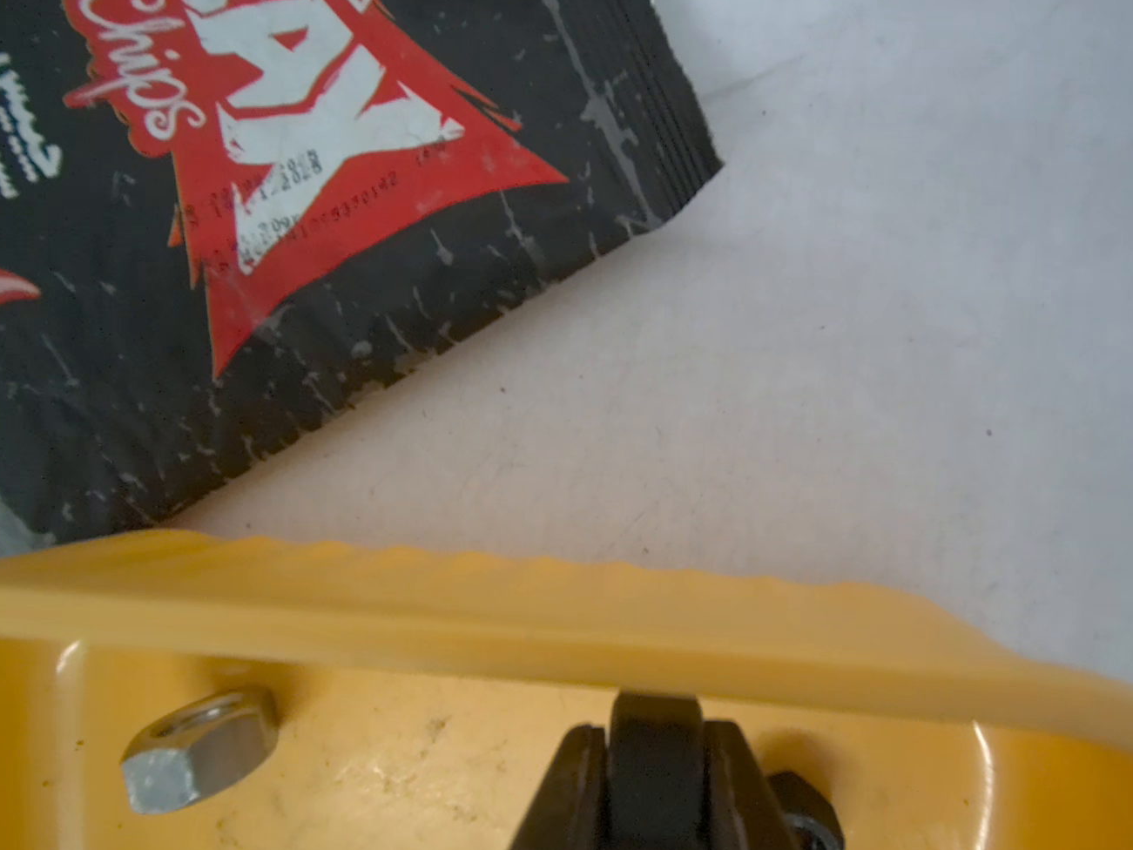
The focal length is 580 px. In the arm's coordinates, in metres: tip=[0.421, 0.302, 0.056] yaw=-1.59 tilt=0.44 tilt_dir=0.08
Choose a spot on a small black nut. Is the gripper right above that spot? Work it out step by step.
Small black nut: at (811, 816)
Going straight down, the gripper lands at: (657, 756)
Error right in the image ≈ 0.030 m
Error up in the image ≈ -0.023 m
Image right, in the arm's axes = (cos(yaw), sin(yaw)) = (cos(-1.59), sin(-1.59)) = (-0.019, -1.000)
Image up, in the arm's axes = (-sin(yaw), cos(yaw)) = (1.000, -0.019)
Move = error right × image right + error up × image up = 0.030 × (-0.019, -1.000) + (-0.023) × (1.000, -0.019) = (-0.024, -0.030) m
Goal = tip + move = (0.421, 0.302) + (-0.024, -0.030) = (0.397, 0.272) m
Distance to move = √((-0.024)² + (-0.030)²) = 0.038 m
Lined up (within 0.02 m)? 0.038 ≥ 0.02, so no
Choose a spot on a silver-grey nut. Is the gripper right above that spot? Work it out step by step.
Silver-grey nut: at (196, 751)
Going straight down, the gripper lands at: (657, 756)
Error right in the image ≈ -0.090 m
Error up in the image ≈ -0.010 m
Image right, in the arm's axes = (cos(yaw), sin(yaw)) = (cos(-1.59), sin(-1.59)) = (-0.019, -1.000)
Image up, in the arm's axes = (-sin(yaw), cos(yaw)) = (1.000, -0.019)
Move = error right × image right + error up × image up = -0.090 × (-0.019, -1.000) + (-0.010) × (1.000, -0.019) = (-0.008, 0.090) m
Goal = tip + move = (0.421, 0.302) + (-0.008, 0.090) = (0.413, 0.392) m
Distance to move = √((-0.008)² + 0.090²) = 0.090 m
Lined up (within 0.02 m)? 0.090 ≥ 0.02, so no
